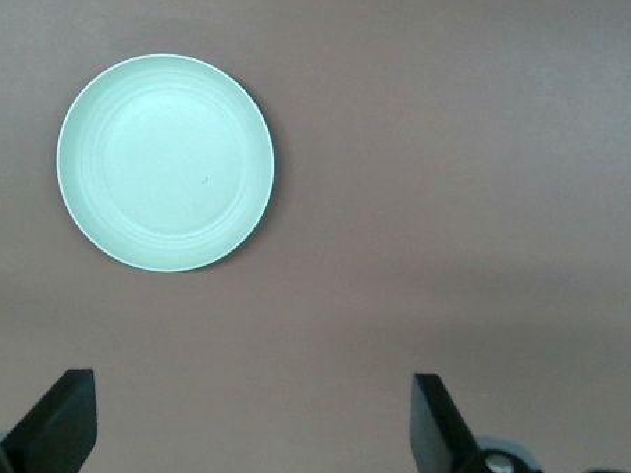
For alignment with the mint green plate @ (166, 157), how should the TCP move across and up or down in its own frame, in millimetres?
122 mm left and 44 mm up

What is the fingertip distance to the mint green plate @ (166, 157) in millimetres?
441 mm

